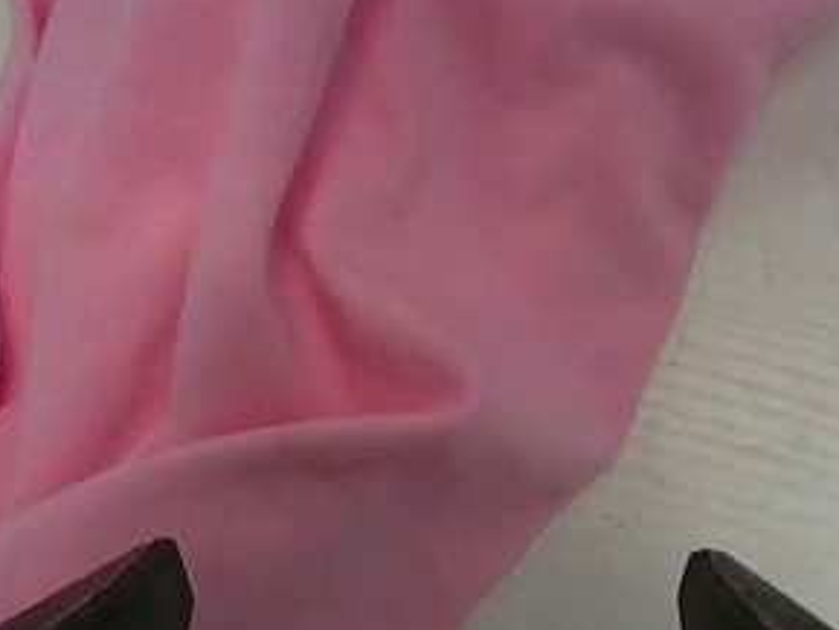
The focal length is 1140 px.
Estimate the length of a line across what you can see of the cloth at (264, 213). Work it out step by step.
True size ~ 13.2 cm
Endpoints: (13, 41), (611, 451)
Apparent size = sqrt((611 - 13)**2 + (451 - 41)**2) = 725 px
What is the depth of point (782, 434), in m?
0.20
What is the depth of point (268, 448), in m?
0.16
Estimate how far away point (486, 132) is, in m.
0.18
